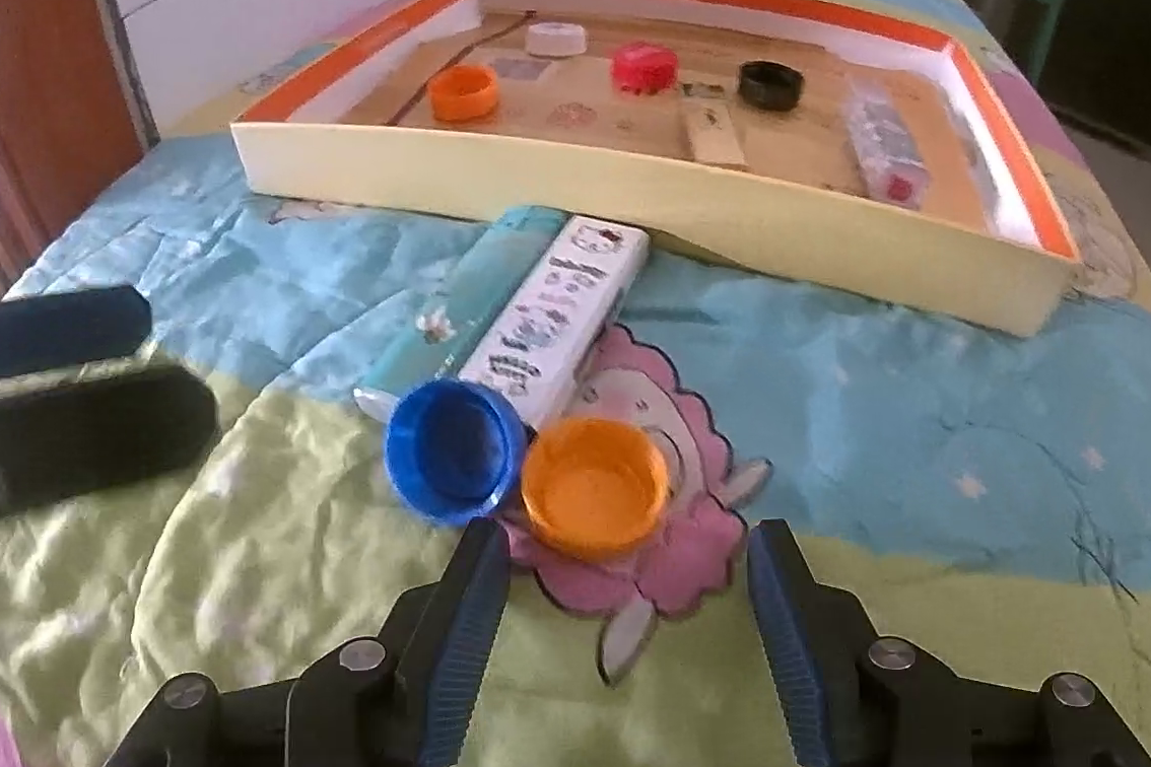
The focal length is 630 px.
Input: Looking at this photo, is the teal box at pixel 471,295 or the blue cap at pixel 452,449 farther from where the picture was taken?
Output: The teal box
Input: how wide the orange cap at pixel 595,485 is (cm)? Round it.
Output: 3 cm
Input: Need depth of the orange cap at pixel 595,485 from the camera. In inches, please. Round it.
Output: 5 in
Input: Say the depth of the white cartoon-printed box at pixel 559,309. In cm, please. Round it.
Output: 16 cm
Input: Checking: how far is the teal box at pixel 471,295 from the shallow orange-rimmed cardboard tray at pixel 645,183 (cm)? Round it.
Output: 6 cm
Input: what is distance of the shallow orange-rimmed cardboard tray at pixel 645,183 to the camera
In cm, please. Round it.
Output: 17 cm
